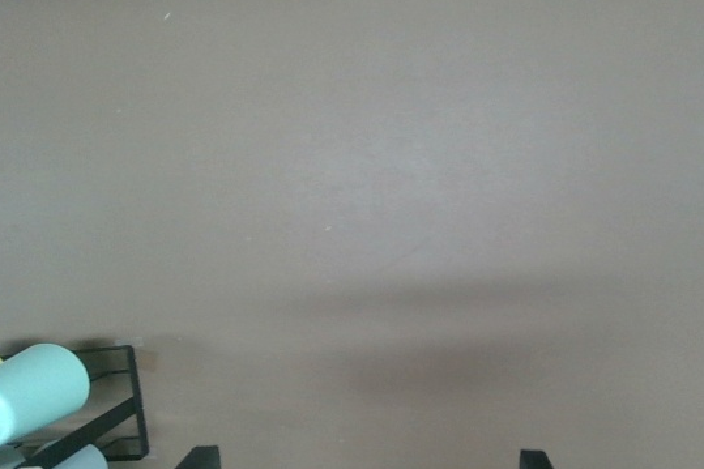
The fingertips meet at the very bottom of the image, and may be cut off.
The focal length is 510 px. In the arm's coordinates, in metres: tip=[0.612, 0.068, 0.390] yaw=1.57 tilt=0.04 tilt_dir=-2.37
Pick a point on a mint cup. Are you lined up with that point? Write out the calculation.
Mint cup: at (39, 386)
Where the gripper would land: (405, 300)
Offset right in the picture ~ -0.319 m
Offset up in the picture ~ -0.057 m
Picture right, in the arm's axes = (cos(yaw), sin(yaw)) = (cos(1.57), sin(1.57)) = (0.001, 1.000)
Picture up, in the arm's axes = (-sin(yaw), cos(yaw)) = (-1.000, 0.001)
Move = offset right * picture right + offset up * picture up = -0.319 * (0.001, 1.000) + (-0.057) * (-1.000, 0.001) = (0.057, -0.319) m
New position = tip + move = (0.612, 0.068) + (0.057, -0.319) = (0.669, -0.251) m
Distance to move = sqrt(0.057**2 + (-0.319)**2) = 0.324 m
Lined up (within 0.02 m)? 0.324 >= 0.02, so no
